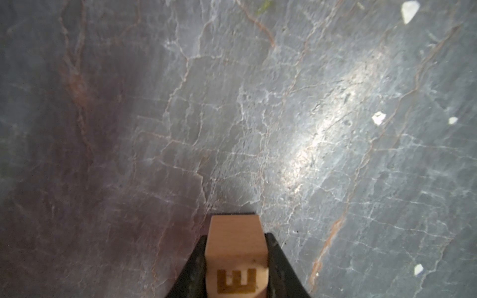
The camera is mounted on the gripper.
Query: From the camera, how far is the light-wood cube at (236, 247)?
(A) 0.08 m
(B) 0.05 m
Result: (A) 0.08 m
